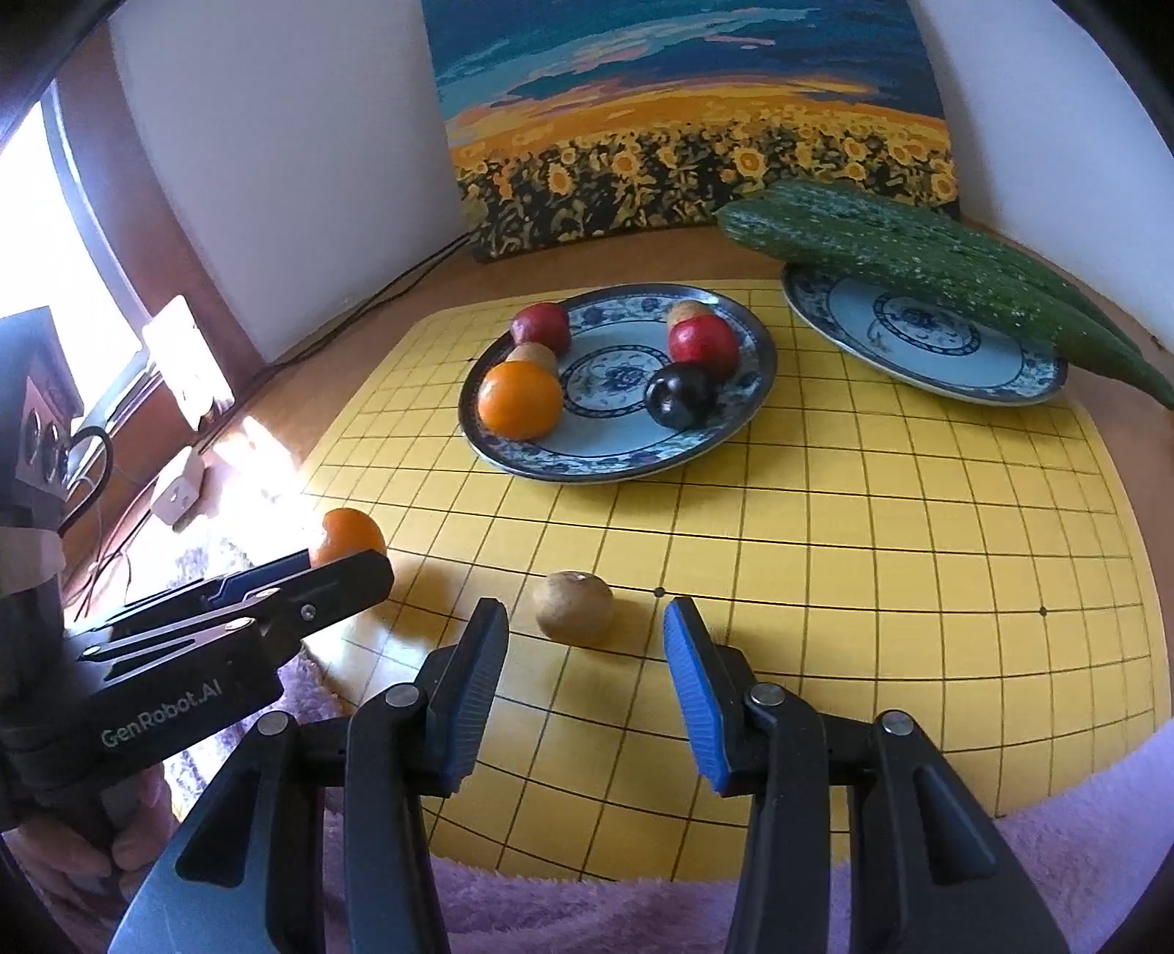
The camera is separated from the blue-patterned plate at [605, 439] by 18.4 centimetres.
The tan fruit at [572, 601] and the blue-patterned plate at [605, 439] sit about 8.3 centimetres from each other.
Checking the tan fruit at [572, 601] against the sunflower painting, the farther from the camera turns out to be the sunflower painting.
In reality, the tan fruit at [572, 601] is 2.2 centimetres wide.
